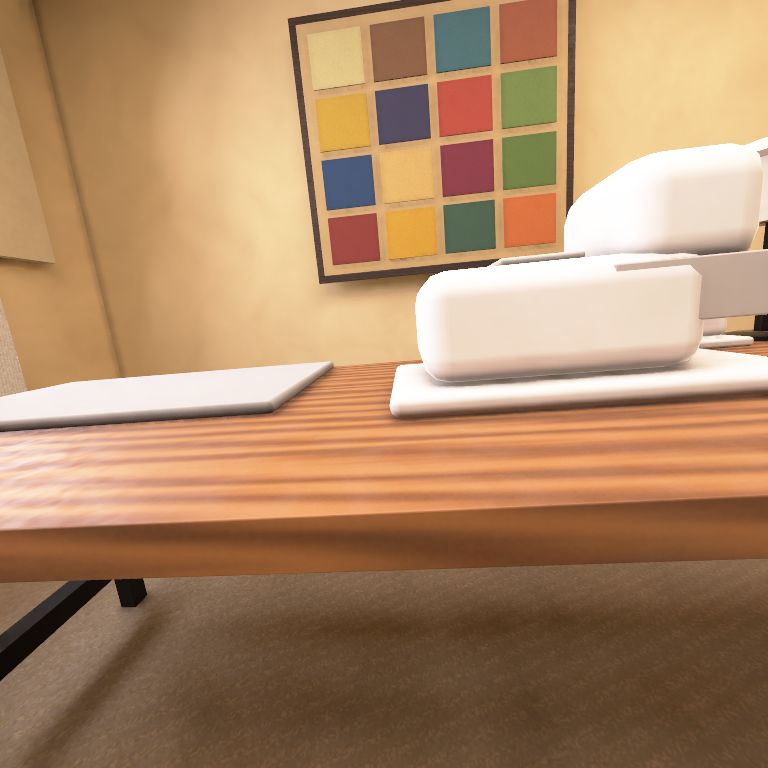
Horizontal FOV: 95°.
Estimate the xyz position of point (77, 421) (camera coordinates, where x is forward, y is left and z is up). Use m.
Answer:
(0.591, 0.518, -0.063)

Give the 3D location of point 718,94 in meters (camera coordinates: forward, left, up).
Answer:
(1.649, -1.578, 1.366)

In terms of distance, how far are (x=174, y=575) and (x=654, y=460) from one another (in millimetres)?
409

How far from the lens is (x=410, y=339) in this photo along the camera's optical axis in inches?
77.43

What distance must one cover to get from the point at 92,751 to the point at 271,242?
1959 mm

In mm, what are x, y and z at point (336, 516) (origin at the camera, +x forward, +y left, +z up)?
(260, 35, -99)

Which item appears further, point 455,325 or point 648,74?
point 648,74

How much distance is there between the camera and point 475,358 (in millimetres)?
474

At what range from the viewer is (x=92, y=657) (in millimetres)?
1032

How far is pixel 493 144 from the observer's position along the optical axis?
5.449ft

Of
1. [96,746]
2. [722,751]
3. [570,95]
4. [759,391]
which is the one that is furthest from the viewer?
[570,95]

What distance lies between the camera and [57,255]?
1.787m

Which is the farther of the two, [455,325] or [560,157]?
[560,157]

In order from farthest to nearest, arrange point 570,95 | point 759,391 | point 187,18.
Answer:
point 187,18
point 570,95
point 759,391

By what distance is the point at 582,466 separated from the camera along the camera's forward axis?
30.0 cm

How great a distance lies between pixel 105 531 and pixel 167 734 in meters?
0.930

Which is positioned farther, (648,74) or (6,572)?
(648,74)

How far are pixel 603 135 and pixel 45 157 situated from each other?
278.3cm

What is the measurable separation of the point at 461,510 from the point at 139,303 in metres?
2.370

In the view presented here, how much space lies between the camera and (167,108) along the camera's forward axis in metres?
1.811

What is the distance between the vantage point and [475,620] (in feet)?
3.414

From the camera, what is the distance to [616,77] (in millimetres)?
1661

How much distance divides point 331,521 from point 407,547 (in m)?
0.060
